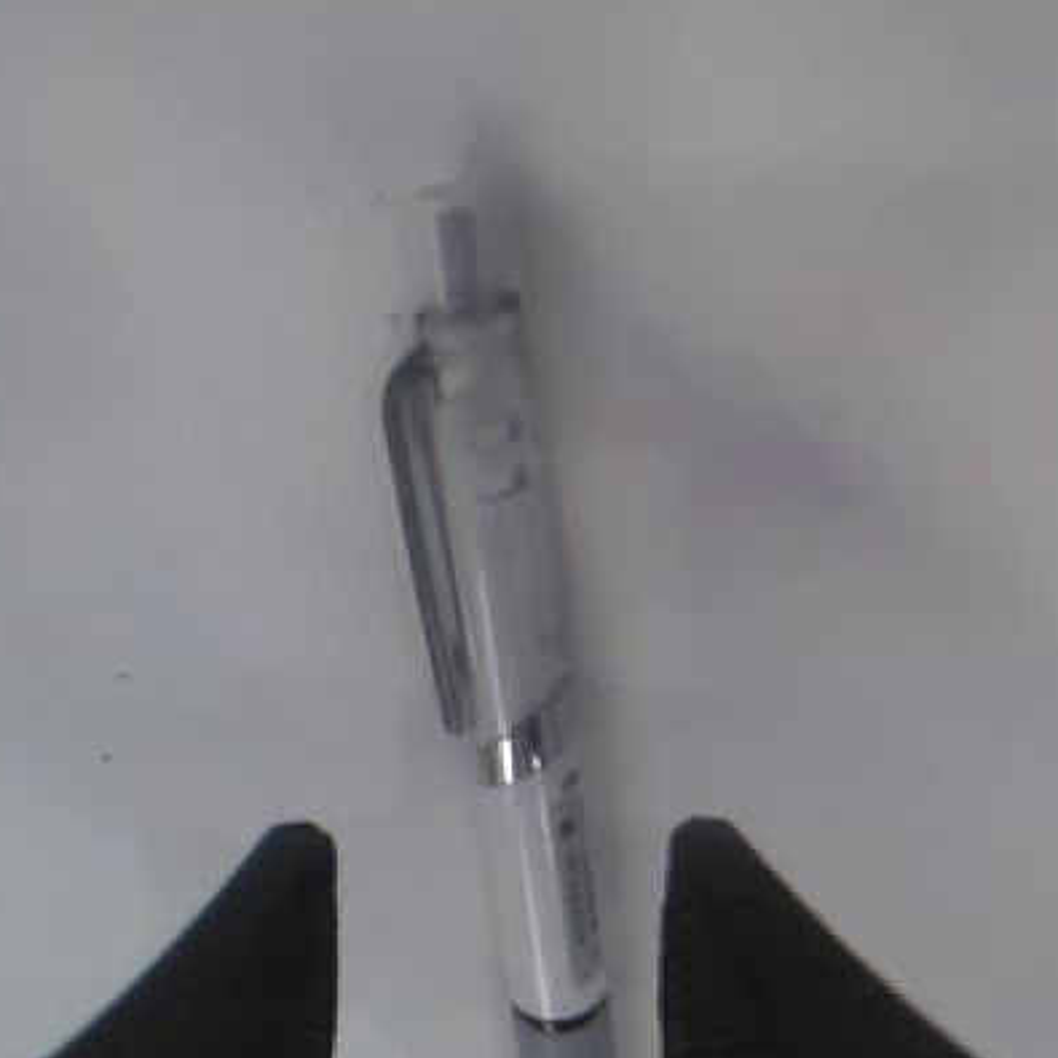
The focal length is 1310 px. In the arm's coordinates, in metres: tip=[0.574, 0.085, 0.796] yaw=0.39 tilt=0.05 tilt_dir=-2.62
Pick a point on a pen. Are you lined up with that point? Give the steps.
Pen: at (467, 451)
Where the gripper would land: (510, 786)
Error right in the image ≈ -0.004 m
Error up in the image ≈ 0.036 m
Image right, in the arm's axes = (cos(yaw), sin(yaw)) = (cos(0.39), sin(0.39)) = (0.925, 0.380)
Image up, in the arm's axes = (-sin(yaw), cos(yaw)) = (-0.380, 0.925)
Move = error right × image right + error up × image up = -0.004 × (0.925, 0.380) + 0.036 × (-0.380, 0.925) = (-0.017, 0.032) m
Target = tip + move = (0.574, 0.085) + (-0.017, 0.032) = (0.557, 0.117) m
Length of the move = √((-0.017)² + 0.032²) = 0.036 m
Lined up (within 0.02 m)? 0.036 ≥ 0.02, so no
